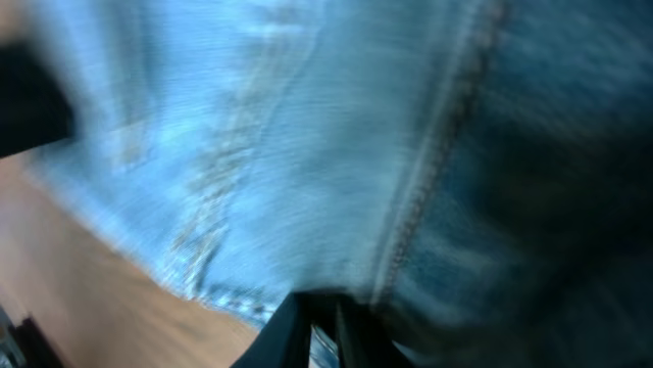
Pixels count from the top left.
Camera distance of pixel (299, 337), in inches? 2.8 in
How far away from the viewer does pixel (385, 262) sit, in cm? 9.6 cm
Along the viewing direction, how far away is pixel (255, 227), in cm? 11.9 cm
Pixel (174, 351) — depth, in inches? 7.7 in
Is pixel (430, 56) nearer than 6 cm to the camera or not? No
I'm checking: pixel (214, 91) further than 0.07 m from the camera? Yes
